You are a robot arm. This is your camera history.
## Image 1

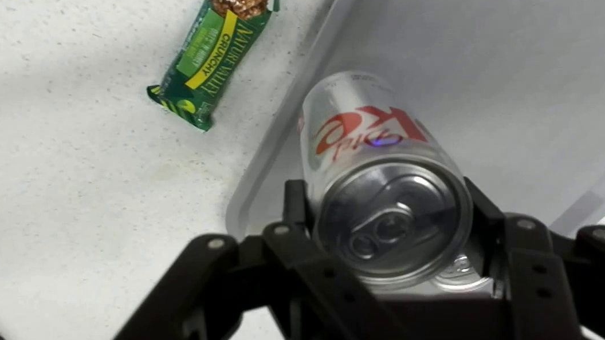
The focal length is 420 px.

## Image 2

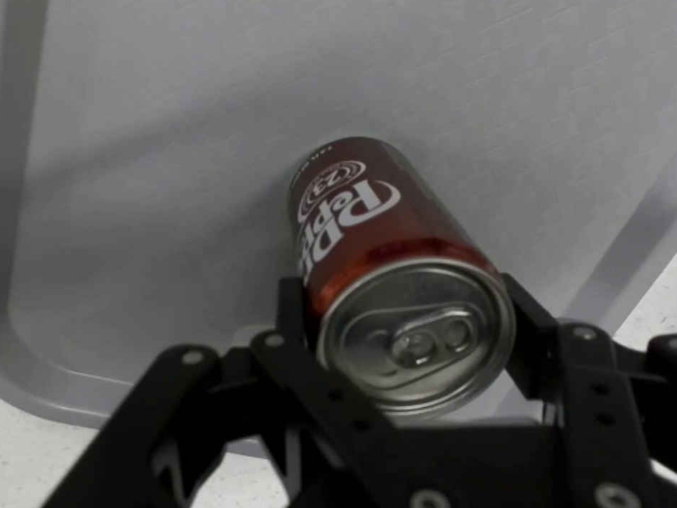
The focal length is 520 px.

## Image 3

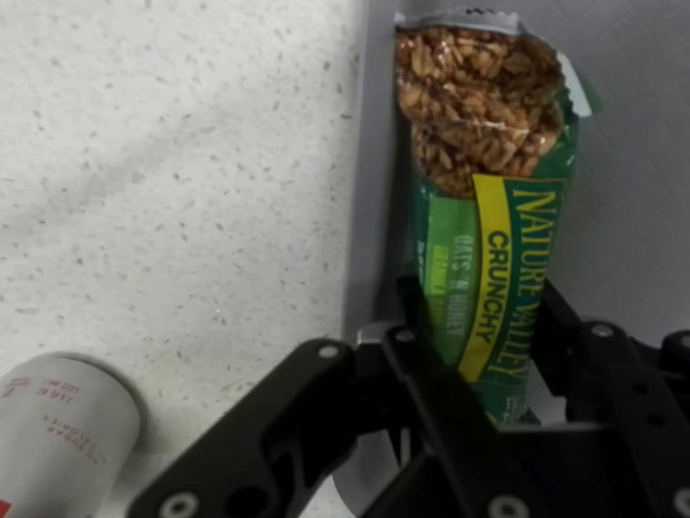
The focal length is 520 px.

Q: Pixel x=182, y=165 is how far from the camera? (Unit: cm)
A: 17.4
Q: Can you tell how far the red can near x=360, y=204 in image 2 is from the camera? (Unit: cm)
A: 16.2
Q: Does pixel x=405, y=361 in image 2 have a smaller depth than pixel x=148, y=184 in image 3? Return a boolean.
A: true
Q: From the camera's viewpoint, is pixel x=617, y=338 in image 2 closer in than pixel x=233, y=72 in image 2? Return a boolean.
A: false
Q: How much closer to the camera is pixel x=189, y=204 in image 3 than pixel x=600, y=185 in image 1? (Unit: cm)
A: 19.4
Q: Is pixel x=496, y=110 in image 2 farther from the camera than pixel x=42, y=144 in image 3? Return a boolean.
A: true
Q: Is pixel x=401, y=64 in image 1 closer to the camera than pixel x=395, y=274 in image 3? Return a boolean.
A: false
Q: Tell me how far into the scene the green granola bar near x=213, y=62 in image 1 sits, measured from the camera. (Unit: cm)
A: 29.6
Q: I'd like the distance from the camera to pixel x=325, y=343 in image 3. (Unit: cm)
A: 12.5
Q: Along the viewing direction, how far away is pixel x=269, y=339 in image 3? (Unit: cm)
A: 20.5
